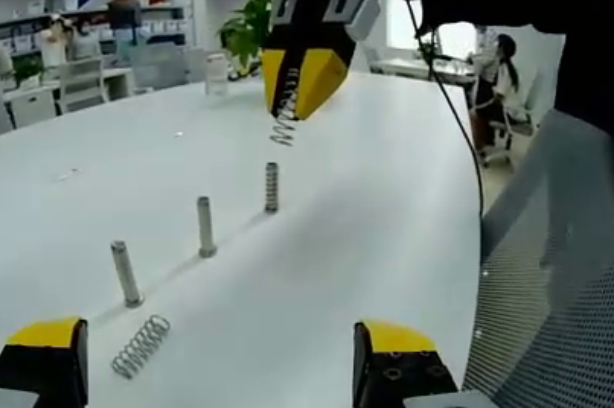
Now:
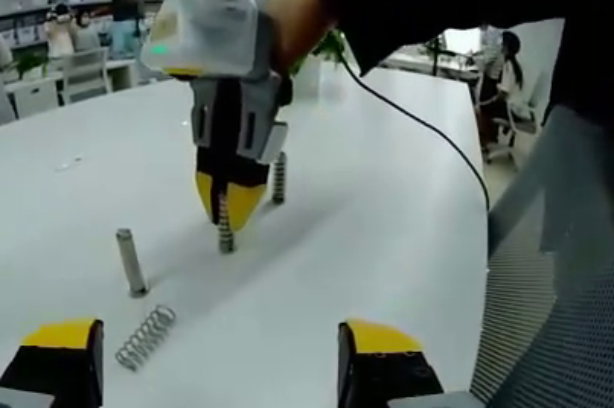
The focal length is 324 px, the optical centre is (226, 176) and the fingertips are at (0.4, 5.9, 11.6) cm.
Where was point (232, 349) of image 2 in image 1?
[225, 356]
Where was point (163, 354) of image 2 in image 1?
[157, 362]
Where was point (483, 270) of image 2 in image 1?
[477, 273]
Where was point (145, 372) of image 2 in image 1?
[140, 379]
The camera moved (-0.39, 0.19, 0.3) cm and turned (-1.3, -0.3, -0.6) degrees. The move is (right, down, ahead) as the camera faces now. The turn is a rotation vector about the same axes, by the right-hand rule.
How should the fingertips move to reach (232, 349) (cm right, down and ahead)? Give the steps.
In image 1: (225, 356)
Lens distortion: too large to triangulate
Depth by eye ≈ 19.0 cm
Right of the camera ≈ 0.4 cm
Down from the camera ≈ 11.3 cm
From the fingertips = (right, down, depth) - fingertips = (0.4, 11.3, 19.0) - (0.4, 5.9, 11.6) = (0.0, 5.4, 7.4) cm
Would closing now pinch that exact spot? no
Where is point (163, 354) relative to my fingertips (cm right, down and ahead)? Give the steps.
In image 1: (157, 362)
Lens distortion: too large to triangulate
Depth by eye ≈ 18.6 cm
Right of the camera ≈ -4.1 cm
Down from the camera ≈ 11.7 cm
From the fingertips = (right, down, depth) - fingertips = (-4.1, 11.7, 18.6) - (0.4, 5.9, 11.6) = (-4.5, 5.8, 7.0) cm
Would closing now pinch that exact spot? no
